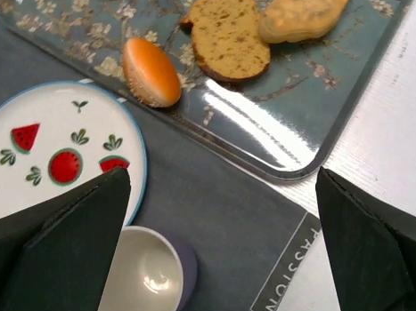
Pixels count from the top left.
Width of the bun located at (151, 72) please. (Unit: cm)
Approx. 5.1 centimeters.
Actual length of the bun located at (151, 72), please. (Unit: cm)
Approx. 7.8 centimeters.
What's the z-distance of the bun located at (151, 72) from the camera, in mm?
Approx. 350 millimeters.
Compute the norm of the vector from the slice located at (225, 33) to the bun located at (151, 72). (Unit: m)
Approx. 0.092 meters.
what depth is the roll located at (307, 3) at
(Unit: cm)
Approx. 35.8 centimeters.
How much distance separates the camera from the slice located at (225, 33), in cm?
Approx. 37.8 centimeters.
